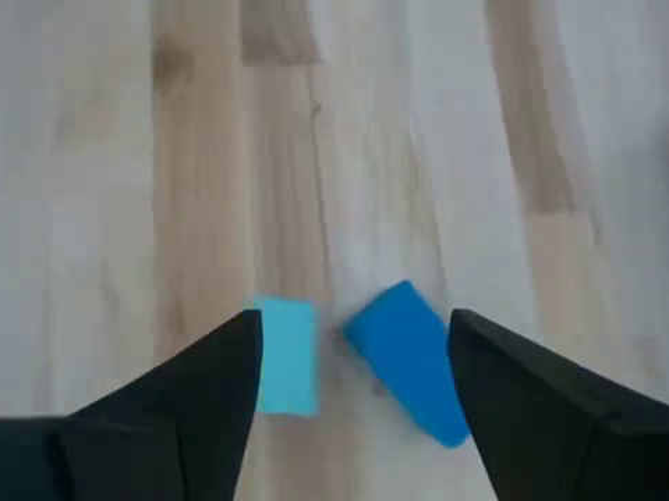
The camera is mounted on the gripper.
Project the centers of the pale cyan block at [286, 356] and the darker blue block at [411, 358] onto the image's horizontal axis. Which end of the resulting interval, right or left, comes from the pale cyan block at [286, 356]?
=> Left
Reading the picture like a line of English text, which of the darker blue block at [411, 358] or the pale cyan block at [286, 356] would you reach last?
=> The darker blue block
